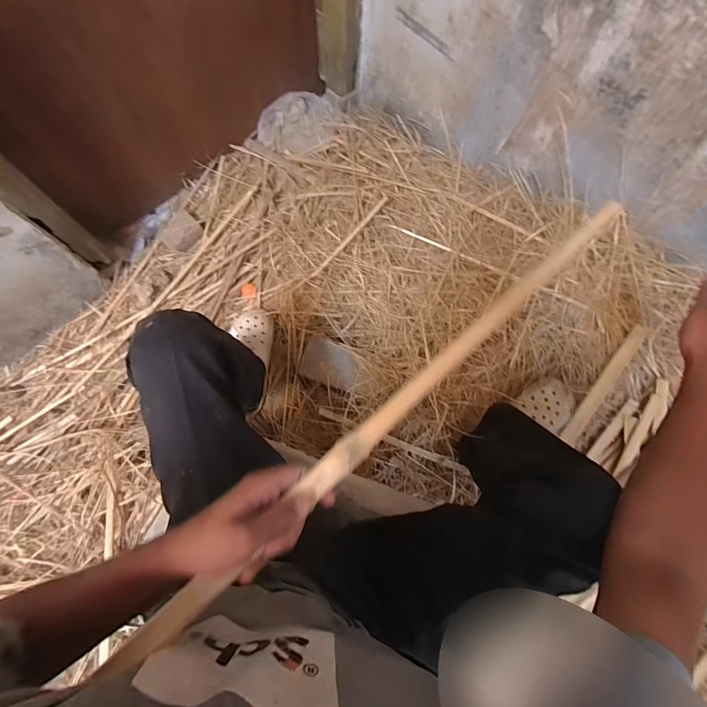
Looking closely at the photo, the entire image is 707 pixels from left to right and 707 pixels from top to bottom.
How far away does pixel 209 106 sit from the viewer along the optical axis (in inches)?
37.00

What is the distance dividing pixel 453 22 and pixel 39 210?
0.952 metres

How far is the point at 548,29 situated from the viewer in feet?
2.210

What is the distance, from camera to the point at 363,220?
96.5cm

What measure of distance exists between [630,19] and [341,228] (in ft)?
2.085

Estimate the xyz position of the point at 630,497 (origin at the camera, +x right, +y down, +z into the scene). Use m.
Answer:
(0.278, 0.144, 0.375)

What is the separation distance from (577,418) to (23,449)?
120.9 centimetres

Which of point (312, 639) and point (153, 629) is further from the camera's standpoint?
point (312, 639)

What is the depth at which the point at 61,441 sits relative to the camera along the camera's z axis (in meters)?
0.853

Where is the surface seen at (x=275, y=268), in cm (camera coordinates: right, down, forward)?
(-21.1, -22.7, 99.1)

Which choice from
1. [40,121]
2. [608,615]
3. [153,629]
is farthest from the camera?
[40,121]

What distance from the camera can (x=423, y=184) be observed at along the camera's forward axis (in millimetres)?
958

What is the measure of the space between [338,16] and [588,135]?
68.1 centimetres

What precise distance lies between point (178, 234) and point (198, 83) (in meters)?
0.358

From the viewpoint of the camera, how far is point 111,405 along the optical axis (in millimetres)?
869

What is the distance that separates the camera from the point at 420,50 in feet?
2.939

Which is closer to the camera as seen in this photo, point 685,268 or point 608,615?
point 608,615

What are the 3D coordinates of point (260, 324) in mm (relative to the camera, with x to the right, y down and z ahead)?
(-226, -71, 892)

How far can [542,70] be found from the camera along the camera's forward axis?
0.722 metres

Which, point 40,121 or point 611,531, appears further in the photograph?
point 40,121

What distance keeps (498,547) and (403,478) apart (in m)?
0.389

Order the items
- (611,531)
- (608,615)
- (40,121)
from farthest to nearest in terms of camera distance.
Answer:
(40,121) > (611,531) > (608,615)

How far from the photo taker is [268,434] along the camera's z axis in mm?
854
